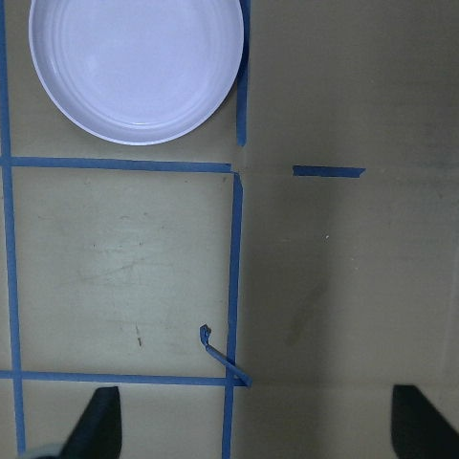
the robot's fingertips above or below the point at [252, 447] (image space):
above
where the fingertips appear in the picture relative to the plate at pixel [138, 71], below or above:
below
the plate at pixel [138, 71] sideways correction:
0.100 m left
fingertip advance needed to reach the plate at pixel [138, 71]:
0.302 m
